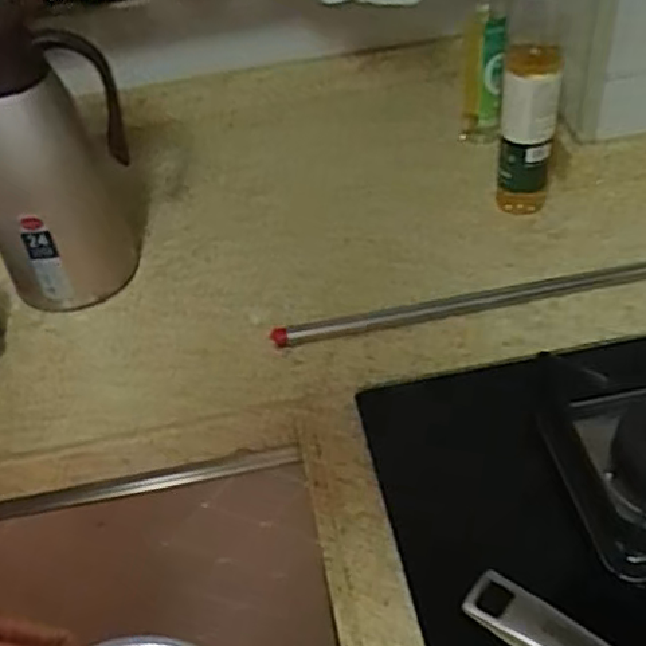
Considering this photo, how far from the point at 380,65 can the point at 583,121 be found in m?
0.367

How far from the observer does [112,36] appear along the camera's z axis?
1.129 meters

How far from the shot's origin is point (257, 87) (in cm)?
123.5

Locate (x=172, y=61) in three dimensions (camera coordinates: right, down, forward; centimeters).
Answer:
(-20.0, -34.5, 115.0)

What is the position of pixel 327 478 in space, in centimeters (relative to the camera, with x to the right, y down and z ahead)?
(0.4, 13.7, 70.5)

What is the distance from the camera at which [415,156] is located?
1142mm

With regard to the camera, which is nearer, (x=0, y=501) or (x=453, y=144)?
(x=0, y=501)

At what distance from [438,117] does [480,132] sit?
0.084 m

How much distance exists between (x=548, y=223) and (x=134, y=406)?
507mm

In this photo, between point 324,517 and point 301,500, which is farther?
point 301,500

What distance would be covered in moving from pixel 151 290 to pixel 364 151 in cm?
37.5

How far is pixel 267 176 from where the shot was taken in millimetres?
1125

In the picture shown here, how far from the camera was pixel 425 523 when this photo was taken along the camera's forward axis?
80.0 cm

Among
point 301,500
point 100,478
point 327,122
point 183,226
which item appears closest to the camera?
point 100,478

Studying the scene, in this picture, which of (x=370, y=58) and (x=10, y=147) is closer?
(x=10, y=147)

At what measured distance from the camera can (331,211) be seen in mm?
1047

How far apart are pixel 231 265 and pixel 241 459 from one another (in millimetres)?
252

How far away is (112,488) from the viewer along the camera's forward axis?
0.811 m

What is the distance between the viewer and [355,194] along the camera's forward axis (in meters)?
1.065

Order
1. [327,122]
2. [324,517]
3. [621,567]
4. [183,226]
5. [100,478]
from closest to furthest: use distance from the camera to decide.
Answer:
[621,567]
[324,517]
[100,478]
[183,226]
[327,122]

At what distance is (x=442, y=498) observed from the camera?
31.30 inches

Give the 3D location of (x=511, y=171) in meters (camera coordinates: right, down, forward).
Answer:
(0.215, -0.170, 0.958)

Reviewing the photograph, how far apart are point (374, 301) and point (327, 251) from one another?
114mm
